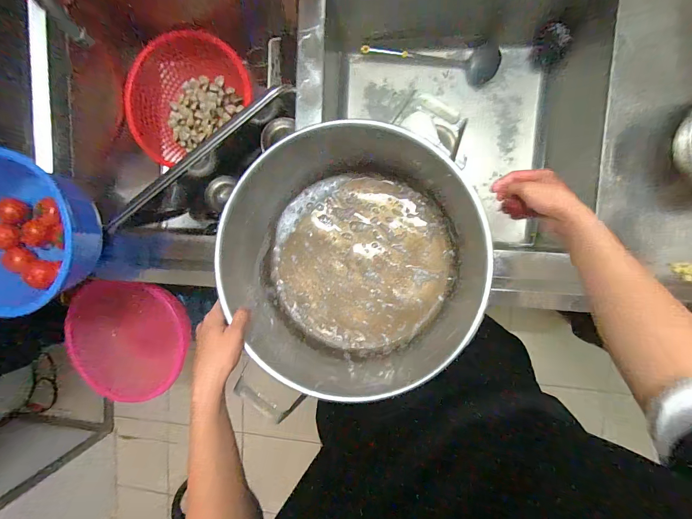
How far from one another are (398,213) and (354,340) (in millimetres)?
257

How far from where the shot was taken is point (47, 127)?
71.3cm

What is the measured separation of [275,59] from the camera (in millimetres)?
812

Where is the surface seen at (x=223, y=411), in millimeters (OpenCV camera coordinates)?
(-157, 195, 405)

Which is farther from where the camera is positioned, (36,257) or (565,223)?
(36,257)

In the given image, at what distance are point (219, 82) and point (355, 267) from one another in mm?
694

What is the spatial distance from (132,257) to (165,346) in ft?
1.092

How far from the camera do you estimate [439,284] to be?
0.584 meters

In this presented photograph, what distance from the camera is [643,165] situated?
55.7 cm

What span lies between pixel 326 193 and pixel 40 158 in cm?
65.4

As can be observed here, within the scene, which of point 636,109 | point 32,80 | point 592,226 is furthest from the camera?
point 32,80

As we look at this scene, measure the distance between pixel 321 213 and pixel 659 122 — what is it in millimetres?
600

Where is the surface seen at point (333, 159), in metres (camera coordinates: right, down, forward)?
(-0.024, -0.191, 0.602)

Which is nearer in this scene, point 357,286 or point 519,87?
point 357,286

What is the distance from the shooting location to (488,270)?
0.402 m

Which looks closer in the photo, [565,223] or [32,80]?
[565,223]

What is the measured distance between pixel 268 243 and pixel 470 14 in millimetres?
707

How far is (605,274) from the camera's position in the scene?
1.220 ft

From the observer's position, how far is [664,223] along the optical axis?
0.558 m

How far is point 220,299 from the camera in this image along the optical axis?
1.484 feet

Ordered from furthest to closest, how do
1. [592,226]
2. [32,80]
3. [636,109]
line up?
[32,80], [636,109], [592,226]

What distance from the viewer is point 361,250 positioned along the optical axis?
0.612 metres

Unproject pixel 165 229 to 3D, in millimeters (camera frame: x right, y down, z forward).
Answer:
(-541, -91, 948)
